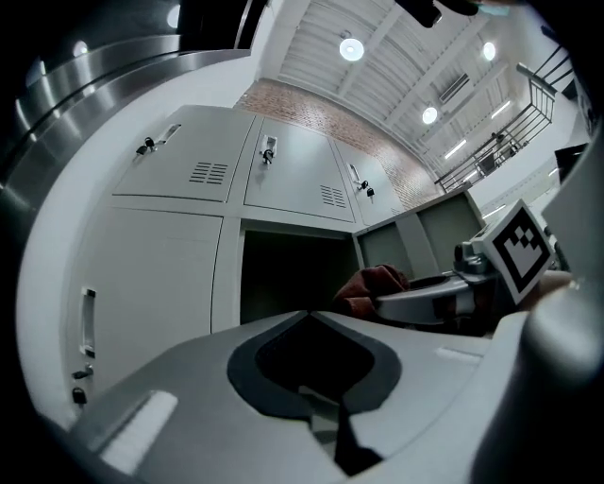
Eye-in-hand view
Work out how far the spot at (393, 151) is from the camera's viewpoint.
243.9 centimeters.
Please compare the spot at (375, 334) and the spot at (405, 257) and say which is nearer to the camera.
The spot at (375, 334).
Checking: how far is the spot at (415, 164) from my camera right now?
303.5 centimeters.
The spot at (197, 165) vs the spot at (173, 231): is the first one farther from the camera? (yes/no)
Yes.
